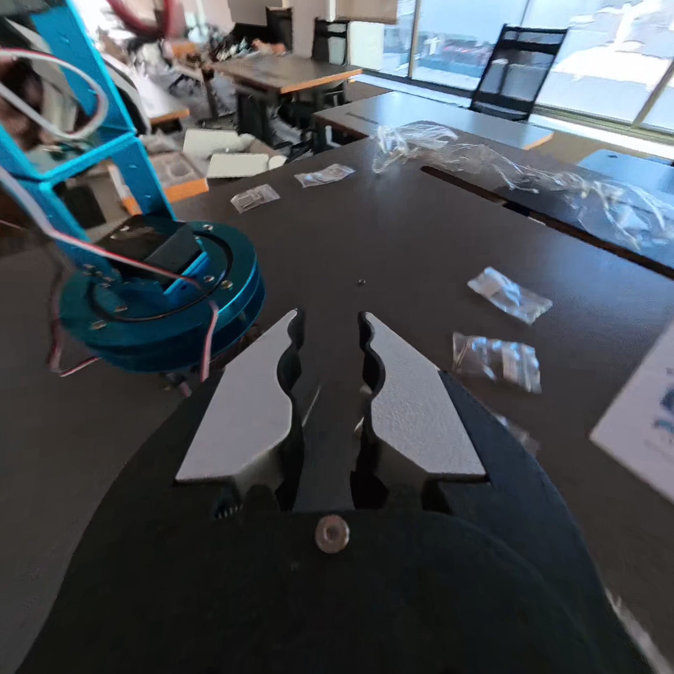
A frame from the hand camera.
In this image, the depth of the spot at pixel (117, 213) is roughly 108.1 cm.
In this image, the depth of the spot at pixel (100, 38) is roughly 436.1 cm.
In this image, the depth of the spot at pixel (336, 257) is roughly 30.9 cm.
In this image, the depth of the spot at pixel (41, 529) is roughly 16.3 cm.
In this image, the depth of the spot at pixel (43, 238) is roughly 206.0 cm.
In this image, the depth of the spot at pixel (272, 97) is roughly 214.5 cm.
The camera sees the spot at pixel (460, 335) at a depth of 23.7 cm.
